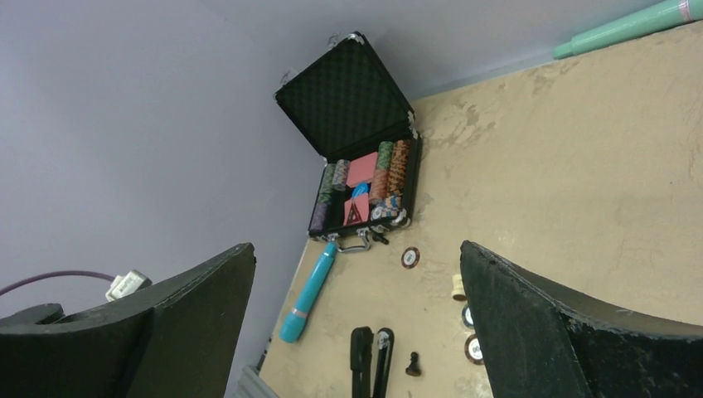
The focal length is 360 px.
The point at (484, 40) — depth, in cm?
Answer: About 62.6 centimetres.
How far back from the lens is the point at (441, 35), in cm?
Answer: About 65.0 centimetres.
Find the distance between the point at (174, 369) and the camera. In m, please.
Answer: About 0.085 metres.
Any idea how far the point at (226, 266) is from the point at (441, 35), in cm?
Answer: About 65.5 centimetres.
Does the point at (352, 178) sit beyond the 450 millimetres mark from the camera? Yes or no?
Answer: Yes.
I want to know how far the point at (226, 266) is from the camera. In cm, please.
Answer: About 11.8 centimetres.
